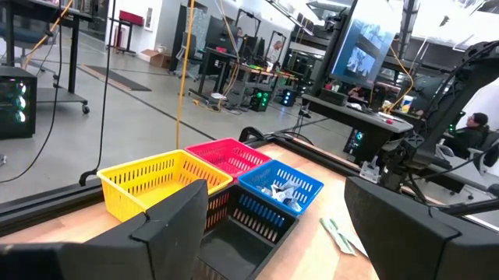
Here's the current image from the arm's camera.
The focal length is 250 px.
### Relative to the photo, should the yellow bin at column 152, row 179 be pushed down or up so it arrives at the black bin at column 235, row 249?
Options: up | down
down

### What is the depth of the blue bin at column 280, row 187 relative to the black bin at column 235, row 249, as seen from the camera: farther or closer?
Options: closer | farther
farther

### Relative to the black bin at column 235, row 249, is the yellow bin at column 152, row 179 on the left or the right in the image?
Options: left | right
left

